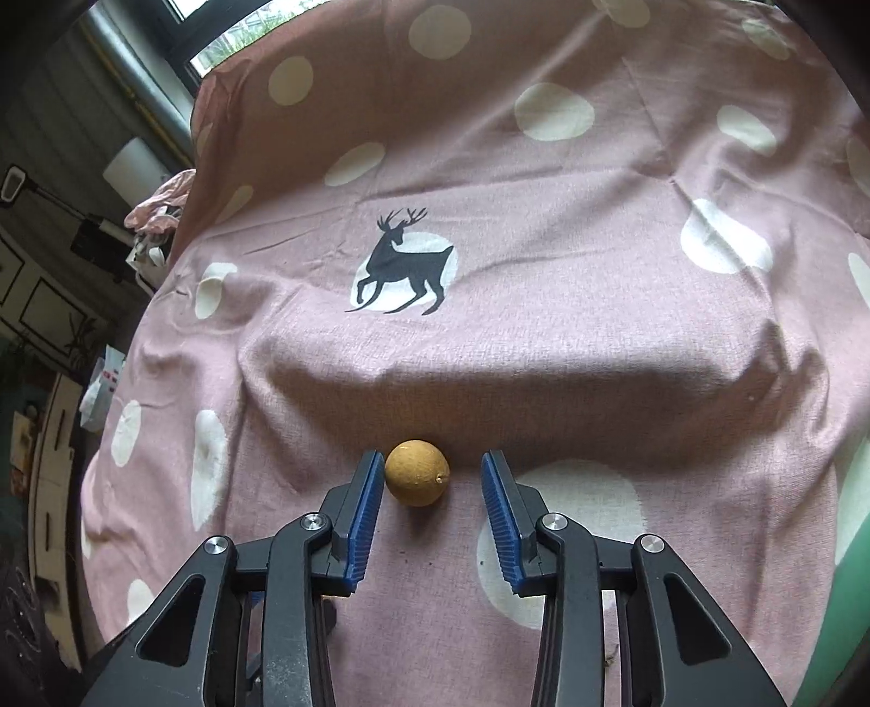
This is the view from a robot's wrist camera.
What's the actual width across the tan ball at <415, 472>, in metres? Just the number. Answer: 0.025
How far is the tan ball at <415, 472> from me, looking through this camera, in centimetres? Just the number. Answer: 11.6
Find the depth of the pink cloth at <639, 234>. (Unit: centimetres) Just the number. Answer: 15.3
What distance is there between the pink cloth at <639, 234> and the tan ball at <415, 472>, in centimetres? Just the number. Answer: 17.2
